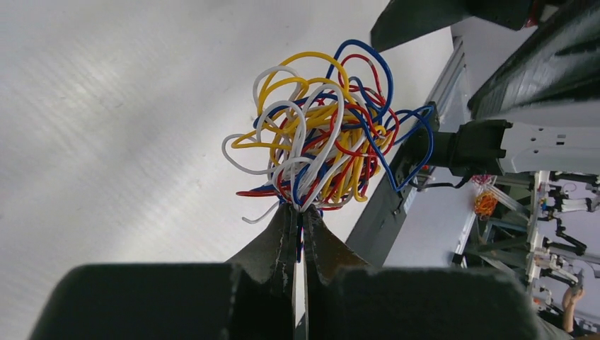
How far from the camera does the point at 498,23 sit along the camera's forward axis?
19.6 cm

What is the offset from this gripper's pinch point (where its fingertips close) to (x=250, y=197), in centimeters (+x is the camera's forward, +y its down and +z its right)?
(14.8, 0.6, -5.0)

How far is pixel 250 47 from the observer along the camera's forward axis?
10.79 inches

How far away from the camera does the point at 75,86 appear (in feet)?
0.608

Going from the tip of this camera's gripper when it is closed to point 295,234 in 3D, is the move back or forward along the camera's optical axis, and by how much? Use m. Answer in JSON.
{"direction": "back", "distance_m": 0.045}

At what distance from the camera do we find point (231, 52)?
0.261 m

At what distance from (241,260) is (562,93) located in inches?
6.05

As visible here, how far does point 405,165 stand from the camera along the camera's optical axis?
0.530 m

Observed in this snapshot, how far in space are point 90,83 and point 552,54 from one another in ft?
0.801

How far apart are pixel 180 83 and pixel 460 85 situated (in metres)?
0.667

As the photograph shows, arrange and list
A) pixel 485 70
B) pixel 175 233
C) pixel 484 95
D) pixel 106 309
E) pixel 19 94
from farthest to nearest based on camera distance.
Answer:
pixel 485 70, pixel 175 233, pixel 19 94, pixel 484 95, pixel 106 309

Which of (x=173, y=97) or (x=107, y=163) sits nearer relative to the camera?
(x=107, y=163)

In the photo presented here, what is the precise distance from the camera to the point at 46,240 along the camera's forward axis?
185 mm

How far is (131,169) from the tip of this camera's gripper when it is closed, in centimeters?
13.9

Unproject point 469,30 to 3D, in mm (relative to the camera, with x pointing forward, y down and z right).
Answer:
(657, -309, 356)

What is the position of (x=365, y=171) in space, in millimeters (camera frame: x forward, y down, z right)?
(152, -1, 30)

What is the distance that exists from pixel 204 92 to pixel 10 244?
0.156 meters

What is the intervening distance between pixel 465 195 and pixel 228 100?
0.809 m

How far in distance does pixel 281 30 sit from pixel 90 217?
22.6 cm

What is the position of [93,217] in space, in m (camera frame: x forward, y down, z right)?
(0.202, 0.029, -0.140)

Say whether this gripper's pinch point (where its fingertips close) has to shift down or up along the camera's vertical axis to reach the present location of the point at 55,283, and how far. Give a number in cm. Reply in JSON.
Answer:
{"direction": "down", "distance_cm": 5.1}

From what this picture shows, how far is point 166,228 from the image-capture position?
0.240 m

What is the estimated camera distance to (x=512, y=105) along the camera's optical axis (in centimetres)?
13.3

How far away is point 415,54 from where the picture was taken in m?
0.514

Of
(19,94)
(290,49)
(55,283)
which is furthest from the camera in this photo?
(290,49)

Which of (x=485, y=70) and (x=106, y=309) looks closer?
(x=106, y=309)

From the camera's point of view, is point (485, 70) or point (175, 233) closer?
point (175, 233)
